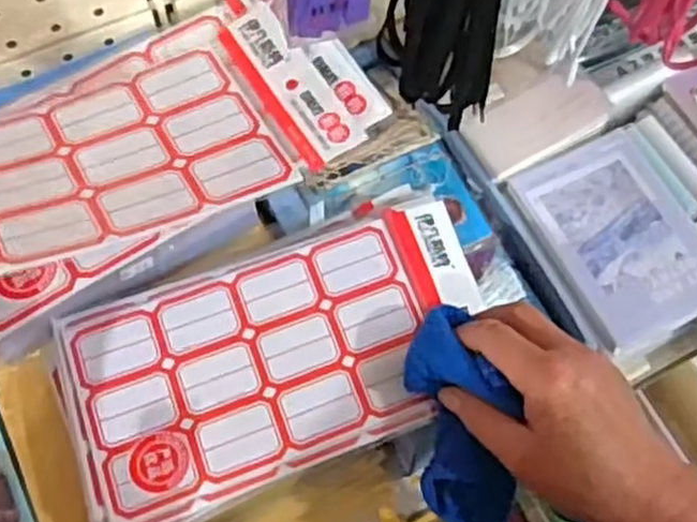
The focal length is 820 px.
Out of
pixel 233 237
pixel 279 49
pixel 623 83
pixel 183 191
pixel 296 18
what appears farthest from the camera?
pixel 623 83

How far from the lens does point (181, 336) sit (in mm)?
486

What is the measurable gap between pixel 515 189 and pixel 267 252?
0.596 feet

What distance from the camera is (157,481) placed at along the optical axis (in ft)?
1.49

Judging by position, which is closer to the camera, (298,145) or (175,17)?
(298,145)

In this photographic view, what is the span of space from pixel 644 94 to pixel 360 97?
0.27m

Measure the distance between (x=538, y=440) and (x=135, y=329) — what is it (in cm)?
23.8

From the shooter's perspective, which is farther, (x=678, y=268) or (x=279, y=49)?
(x=678, y=268)

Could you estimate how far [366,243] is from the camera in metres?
0.51

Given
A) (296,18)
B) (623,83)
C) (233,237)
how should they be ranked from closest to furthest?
(296,18), (233,237), (623,83)

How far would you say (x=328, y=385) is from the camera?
476mm

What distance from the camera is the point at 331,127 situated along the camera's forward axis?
1.435ft

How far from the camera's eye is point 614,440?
39.6cm

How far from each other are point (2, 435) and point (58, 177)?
172mm

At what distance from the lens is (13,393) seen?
50.8cm

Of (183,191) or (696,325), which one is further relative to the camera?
(696,325)

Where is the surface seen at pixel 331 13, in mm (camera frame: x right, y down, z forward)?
(-7, -102, 337)

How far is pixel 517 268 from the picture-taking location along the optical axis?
562 mm

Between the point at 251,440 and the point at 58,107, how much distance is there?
21.1 cm

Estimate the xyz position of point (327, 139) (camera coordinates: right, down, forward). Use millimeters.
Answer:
(-11, -64, 434)

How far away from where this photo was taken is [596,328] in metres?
0.53

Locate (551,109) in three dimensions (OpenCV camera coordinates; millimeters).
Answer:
(145, -108, 576)

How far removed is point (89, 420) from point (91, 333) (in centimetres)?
5.1
